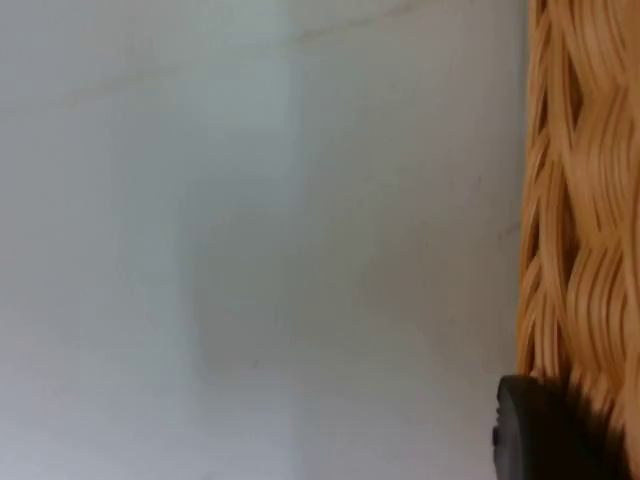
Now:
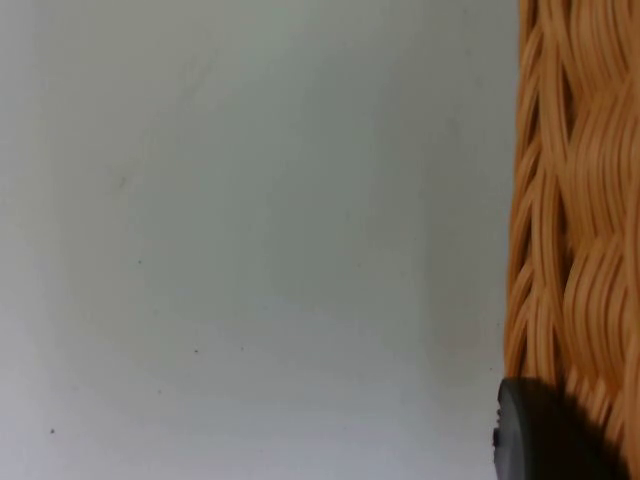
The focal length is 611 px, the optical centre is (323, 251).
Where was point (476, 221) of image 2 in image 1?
out of view
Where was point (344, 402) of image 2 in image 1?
out of view
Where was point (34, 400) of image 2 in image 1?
out of view
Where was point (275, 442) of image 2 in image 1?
out of view
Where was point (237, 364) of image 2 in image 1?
out of view
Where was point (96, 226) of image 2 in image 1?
out of view
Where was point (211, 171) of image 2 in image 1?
out of view
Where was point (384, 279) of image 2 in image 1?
out of view
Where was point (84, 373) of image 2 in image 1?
out of view
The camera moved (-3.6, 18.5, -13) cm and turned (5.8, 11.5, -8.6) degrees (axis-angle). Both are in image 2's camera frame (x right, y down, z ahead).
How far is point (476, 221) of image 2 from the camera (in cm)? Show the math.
Match in image 1: out of view, so can't triangulate
Depth ≈ 29.3 cm
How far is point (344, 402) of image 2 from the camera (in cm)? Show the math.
Match in image 1: out of view, so can't triangulate
Depth ≈ 26.5 cm
